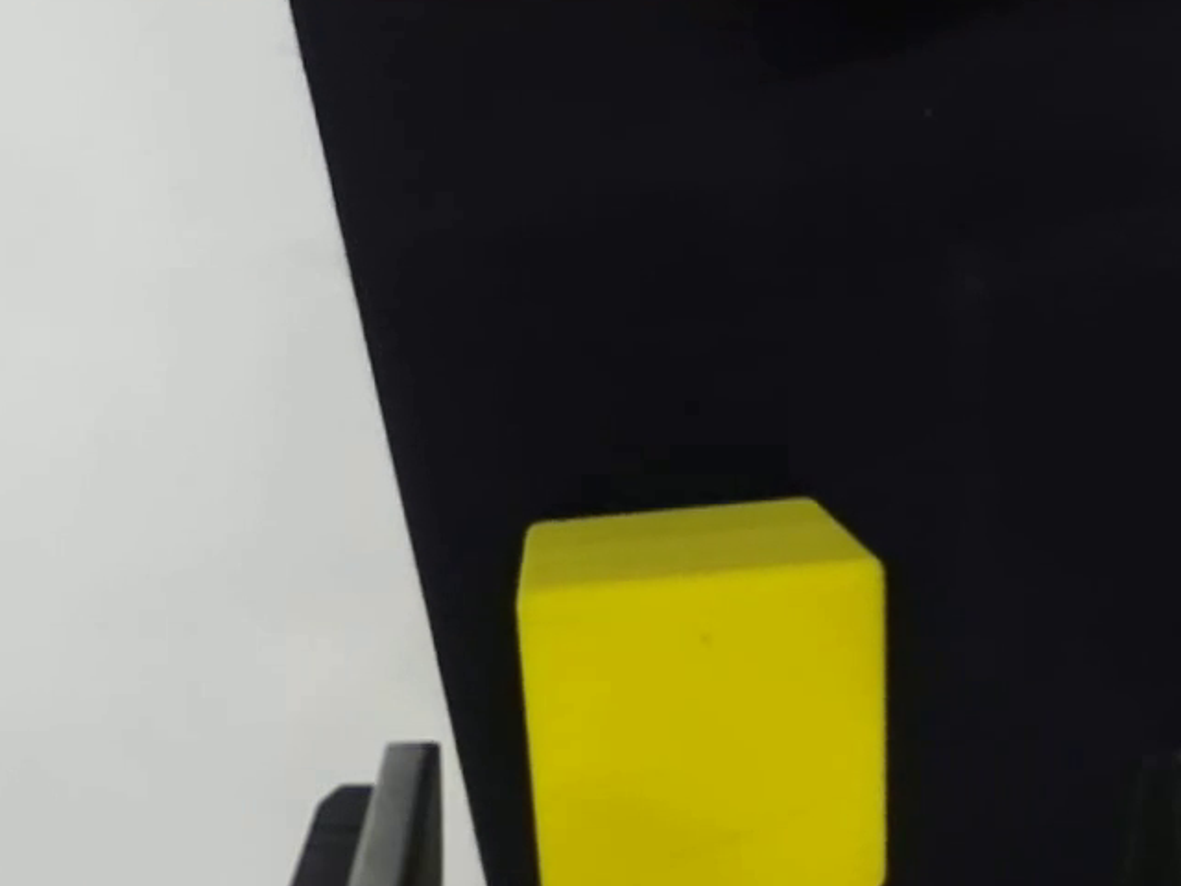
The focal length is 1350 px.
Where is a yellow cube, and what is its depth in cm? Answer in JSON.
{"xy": [707, 741], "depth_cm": 19.0}
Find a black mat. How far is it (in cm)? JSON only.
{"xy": [1034, 303], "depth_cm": 22.3}
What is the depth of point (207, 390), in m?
0.232
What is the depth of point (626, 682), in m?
0.188
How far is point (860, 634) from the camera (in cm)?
18.5
